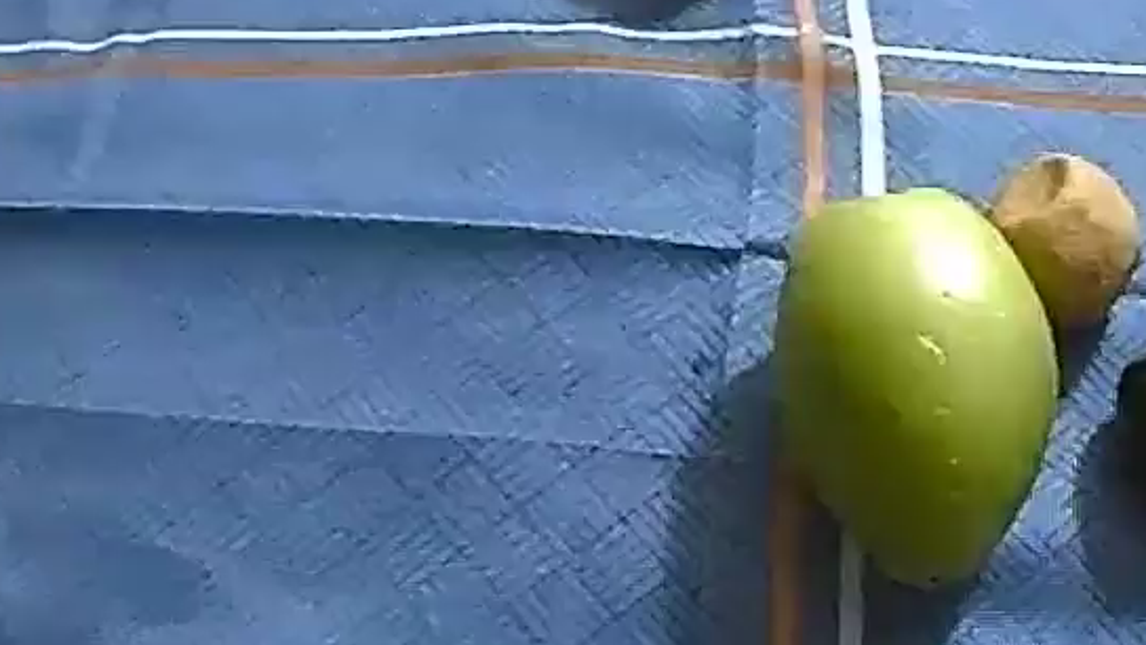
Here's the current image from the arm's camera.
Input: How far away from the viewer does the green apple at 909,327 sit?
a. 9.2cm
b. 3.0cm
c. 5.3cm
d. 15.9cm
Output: d
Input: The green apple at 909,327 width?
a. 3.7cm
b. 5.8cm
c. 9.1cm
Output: a
